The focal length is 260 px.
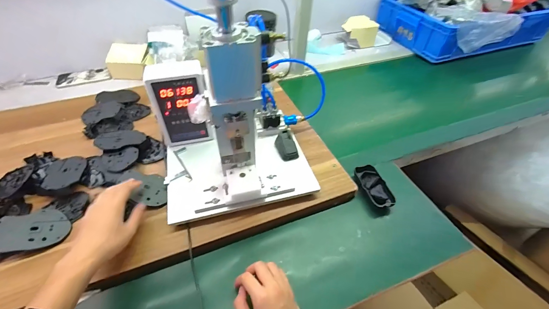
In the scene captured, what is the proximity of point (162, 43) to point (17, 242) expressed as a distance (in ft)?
2.274

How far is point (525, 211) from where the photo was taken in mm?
962

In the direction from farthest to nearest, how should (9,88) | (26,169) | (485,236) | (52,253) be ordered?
1. (485,236)
2. (9,88)
3. (26,169)
4. (52,253)

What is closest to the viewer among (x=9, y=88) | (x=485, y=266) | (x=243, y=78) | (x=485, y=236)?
(x=243, y=78)

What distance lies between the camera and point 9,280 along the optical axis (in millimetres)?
441

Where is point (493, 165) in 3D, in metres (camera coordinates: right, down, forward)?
(0.867, 0.045, 1.071)

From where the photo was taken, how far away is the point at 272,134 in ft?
2.155

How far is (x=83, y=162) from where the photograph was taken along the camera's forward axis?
0.596 m

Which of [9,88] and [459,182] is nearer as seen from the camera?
[9,88]

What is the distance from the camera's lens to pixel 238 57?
31.5 centimetres

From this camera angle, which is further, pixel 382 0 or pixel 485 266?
pixel 382 0

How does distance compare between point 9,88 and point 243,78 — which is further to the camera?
point 9,88

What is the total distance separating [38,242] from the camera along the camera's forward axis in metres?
0.463

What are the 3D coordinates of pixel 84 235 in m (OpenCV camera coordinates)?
(-0.295, 0.126, 0.407)

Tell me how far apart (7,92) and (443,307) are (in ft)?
5.437

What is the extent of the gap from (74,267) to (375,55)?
3.844 feet

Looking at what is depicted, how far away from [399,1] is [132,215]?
1278mm

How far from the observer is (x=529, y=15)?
1.060 meters

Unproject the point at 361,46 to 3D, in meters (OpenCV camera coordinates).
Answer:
(0.368, -0.461, 1.127)

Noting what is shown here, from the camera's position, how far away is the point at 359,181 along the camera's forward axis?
61.0 cm

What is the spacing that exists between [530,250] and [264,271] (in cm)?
148.3

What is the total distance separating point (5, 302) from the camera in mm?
422

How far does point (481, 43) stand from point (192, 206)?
110.1 cm
